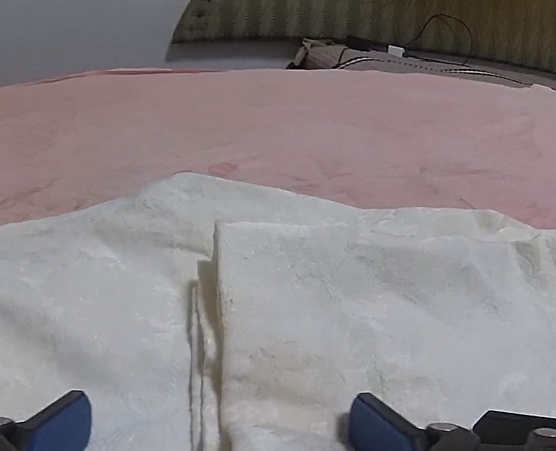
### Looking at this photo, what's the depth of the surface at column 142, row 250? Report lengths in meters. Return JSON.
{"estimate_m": 0.217}

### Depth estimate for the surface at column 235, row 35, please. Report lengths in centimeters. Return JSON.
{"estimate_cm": 138.4}

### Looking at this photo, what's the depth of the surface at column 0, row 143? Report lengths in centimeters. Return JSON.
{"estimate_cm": 41.4}

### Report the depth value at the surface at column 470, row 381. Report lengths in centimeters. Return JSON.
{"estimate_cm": 17.1}

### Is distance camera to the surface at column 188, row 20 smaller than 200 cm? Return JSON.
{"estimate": true}

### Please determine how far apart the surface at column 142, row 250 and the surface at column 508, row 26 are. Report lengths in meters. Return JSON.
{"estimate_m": 1.737}

